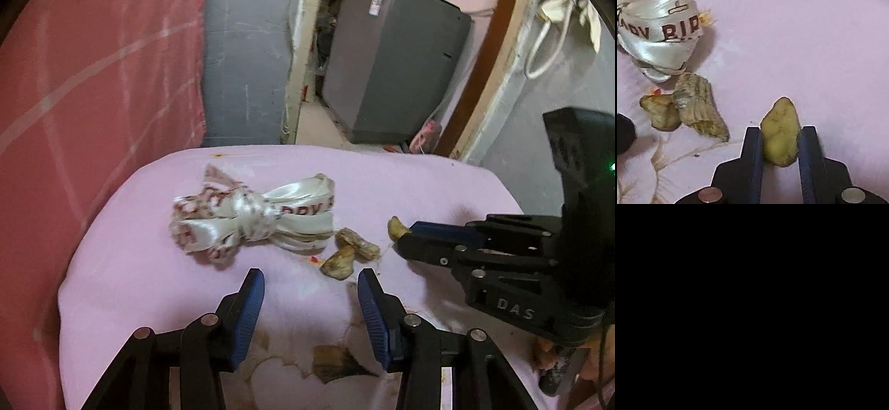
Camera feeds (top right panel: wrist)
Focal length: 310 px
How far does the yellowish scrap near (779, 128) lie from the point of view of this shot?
about 121 mm
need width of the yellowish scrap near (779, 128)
about 15 mm
